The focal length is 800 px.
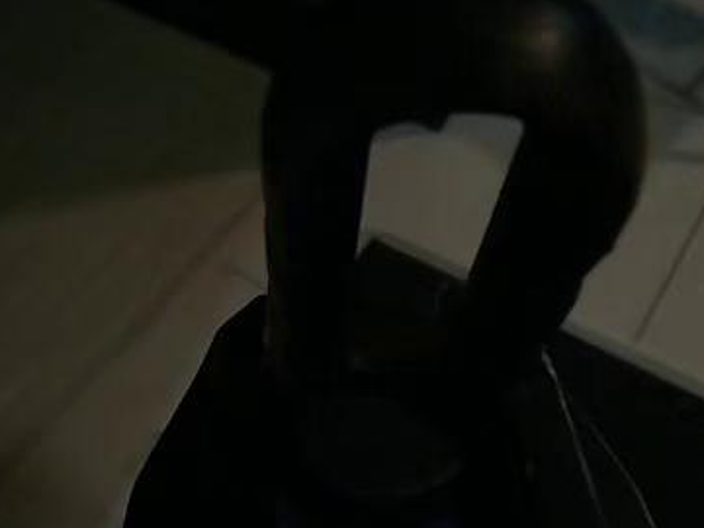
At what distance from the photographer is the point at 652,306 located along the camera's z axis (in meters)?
1.120

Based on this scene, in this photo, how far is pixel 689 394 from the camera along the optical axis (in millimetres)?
1040

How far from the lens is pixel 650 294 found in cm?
113.0

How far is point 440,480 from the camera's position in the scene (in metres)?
0.080
